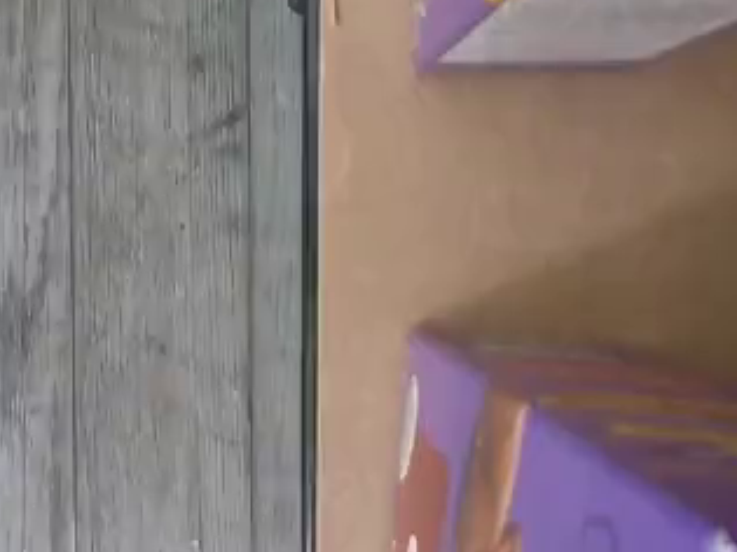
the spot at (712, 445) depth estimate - 16 cm
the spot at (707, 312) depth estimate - 31 cm
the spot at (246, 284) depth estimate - 37 cm
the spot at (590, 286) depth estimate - 31 cm
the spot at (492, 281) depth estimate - 31 cm
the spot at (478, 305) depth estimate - 31 cm
